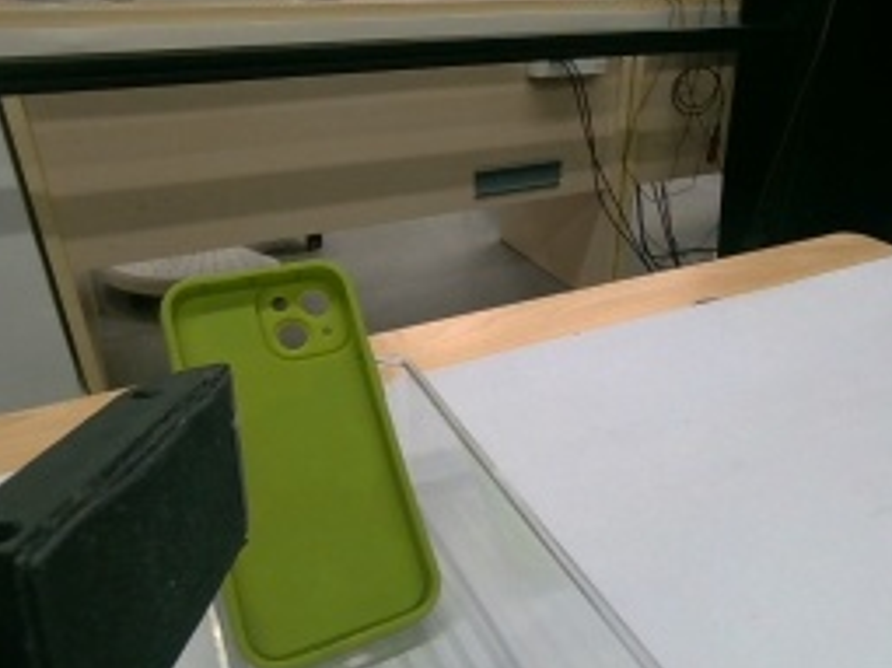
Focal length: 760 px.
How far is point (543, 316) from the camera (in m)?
0.576
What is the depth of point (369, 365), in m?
0.312
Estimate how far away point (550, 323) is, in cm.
56.8
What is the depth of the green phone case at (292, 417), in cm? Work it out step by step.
Real size ≈ 15.2 cm
Opposite edges: (260, 271), (345, 649)
Size in the image = √((345 − 260)² + (649 − 271)²) = 387 px
Depth = focal length × real size ÷ size in the image = 760 × 15.2 ÷ 387 = 29.9 cm
